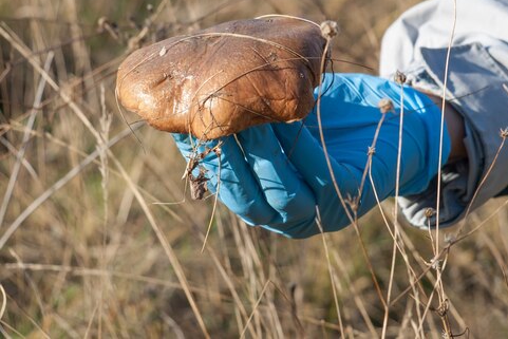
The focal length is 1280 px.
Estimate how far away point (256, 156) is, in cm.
71.9
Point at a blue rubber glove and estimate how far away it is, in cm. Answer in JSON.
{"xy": [300, 161], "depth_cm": 73.9}
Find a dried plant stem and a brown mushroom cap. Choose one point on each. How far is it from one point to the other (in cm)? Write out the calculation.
Dried plant stem: pixel (336, 183), depth ≈ 73.9 cm
Brown mushroom cap: pixel (226, 76), depth ≈ 67.2 cm
Offset across the image ≈ 8.4 cm
Depth offset = 73.9 - 67.2 = 6.7 cm
Total distance = sqrt(offset across the image^2 + depth offset^2) = sqrt(8.4^2 + 6.7^2) = 10.7 cm
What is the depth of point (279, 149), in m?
0.728
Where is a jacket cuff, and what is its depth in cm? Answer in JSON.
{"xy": [481, 133], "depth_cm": 80.5}
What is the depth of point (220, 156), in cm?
70.0
